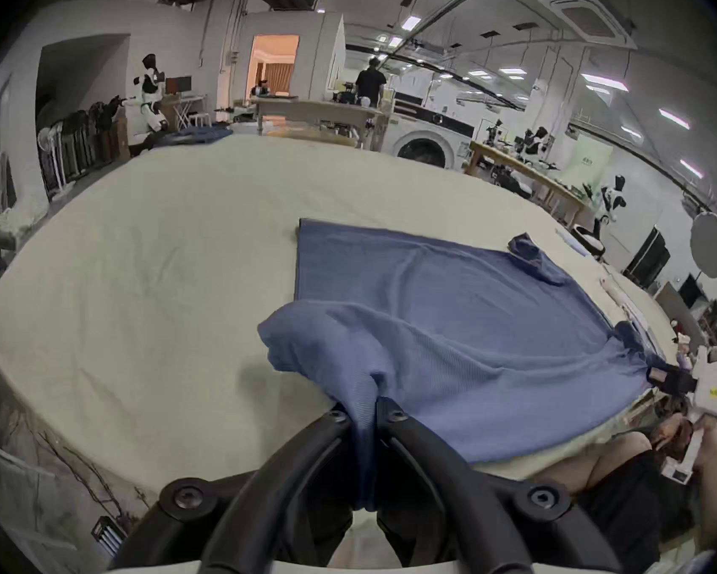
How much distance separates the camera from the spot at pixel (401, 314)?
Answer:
Depth: 0.250 m.
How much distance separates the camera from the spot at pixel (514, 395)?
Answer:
Depth: 0.160 m.
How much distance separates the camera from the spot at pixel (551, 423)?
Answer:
Depth: 0.143 m.
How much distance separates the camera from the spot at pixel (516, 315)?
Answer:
Depth: 0.297 m.
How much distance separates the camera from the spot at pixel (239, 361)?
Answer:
Depth: 0.183 m.
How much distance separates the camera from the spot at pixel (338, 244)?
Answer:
Depth: 0.324 m.
